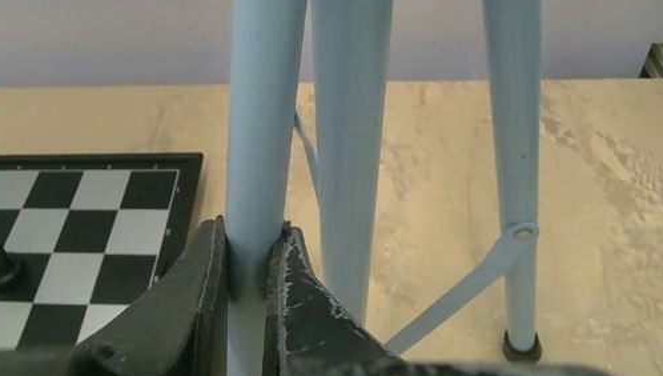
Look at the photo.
(1) which one is more distant the point at column 378, row 271 or the point at column 246, row 6
Solution: the point at column 378, row 271
(2) What is the depth value of the point at column 268, row 168 (cm)?
Solution: around 11.6 cm
(3) What's the spatial distance between the point at column 246, row 6 and the point at column 378, row 271 (cm)?
Solution: around 29.1 cm
(4) The point at column 438, row 268 — depth (cm)?
Solution: around 37.5 cm
(5) What's the camera's distance to the point at column 45, row 248 (cm)?
Solution: around 36.3 cm
